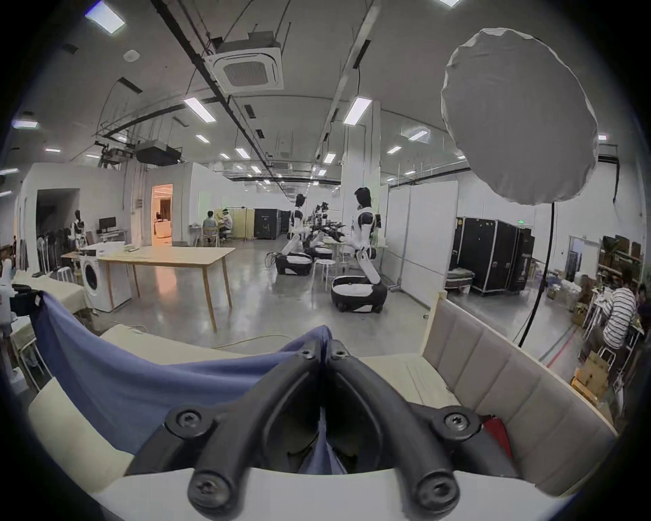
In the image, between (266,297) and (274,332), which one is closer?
(274,332)

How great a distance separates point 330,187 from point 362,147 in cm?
261.2

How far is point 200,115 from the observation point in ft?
9.046

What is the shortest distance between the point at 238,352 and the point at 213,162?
308.20 inches

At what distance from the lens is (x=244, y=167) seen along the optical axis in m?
6.898

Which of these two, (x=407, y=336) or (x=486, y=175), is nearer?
(x=486, y=175)

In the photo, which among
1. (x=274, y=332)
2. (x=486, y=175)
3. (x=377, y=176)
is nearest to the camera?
(x=486, y=175)

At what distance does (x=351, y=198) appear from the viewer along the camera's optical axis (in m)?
5.428

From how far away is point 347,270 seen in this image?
3966mm

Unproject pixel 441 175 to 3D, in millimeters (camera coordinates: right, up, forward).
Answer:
(5152, 3777, 7018)

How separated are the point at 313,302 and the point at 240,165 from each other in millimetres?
7028

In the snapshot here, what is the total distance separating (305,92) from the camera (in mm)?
4231

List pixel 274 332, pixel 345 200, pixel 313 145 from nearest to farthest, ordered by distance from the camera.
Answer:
1. pixel 274 332
2. pixel 345 200
3. pixel 313 145

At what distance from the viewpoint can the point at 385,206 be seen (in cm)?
372.1

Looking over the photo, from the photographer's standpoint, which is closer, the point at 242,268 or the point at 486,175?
the point at 486,175

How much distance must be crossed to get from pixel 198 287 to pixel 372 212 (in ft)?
9.546

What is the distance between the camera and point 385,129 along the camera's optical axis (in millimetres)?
5584

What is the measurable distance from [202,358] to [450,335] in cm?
118.2

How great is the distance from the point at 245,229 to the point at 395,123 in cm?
685.9

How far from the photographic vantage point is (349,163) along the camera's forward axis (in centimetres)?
521.5

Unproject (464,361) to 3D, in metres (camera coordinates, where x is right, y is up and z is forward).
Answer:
(0.567, -0.415, 0.583)

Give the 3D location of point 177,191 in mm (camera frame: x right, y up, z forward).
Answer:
(-5130, 2385, 5114)

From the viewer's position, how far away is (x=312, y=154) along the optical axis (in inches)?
297.59
